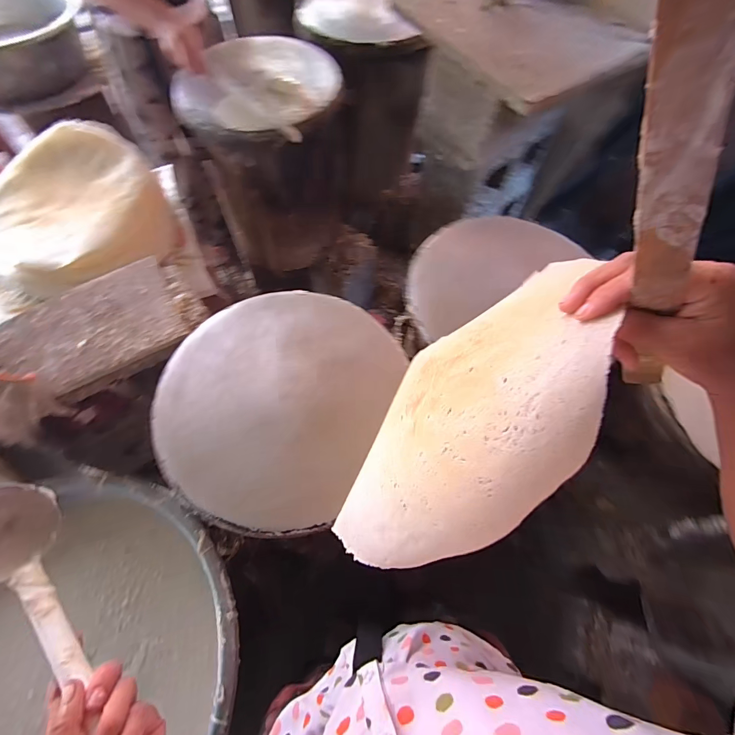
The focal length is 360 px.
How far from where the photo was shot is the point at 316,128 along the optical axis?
845 millimetres

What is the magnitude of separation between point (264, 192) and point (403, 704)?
3.330 ft

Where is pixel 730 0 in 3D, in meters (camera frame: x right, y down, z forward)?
(0.104, -0.105, 0.104)

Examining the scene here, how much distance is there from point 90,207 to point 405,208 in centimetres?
98.3

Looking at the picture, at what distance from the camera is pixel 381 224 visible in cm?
140.1

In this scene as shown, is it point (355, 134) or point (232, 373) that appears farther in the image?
point (355, 134)

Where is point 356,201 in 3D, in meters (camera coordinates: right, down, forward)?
(-0.039, -0.596, 1.304)

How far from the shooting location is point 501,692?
0.297 metres

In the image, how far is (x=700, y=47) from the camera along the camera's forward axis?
11.4 cm

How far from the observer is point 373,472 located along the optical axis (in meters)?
0.392

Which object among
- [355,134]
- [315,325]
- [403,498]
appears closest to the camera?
[403,498]

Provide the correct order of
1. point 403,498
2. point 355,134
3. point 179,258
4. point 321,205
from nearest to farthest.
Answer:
point 403,498, point 179,258, point 321,205, point 355,134

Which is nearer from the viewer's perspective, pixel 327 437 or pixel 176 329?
pixel 327 437

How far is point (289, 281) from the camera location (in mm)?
1471

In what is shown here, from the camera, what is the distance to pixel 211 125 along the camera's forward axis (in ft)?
2.618

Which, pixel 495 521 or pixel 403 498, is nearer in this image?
pixel 495 521

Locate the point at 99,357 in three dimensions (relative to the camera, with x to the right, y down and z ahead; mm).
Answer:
(-457, -17, 617)

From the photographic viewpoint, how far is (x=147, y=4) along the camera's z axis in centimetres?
85.5

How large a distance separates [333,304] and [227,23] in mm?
1746

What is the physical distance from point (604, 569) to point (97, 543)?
1.217 meters

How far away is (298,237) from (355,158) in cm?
34.4

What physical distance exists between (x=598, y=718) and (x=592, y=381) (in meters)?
0.233

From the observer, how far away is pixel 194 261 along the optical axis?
2.837 feet
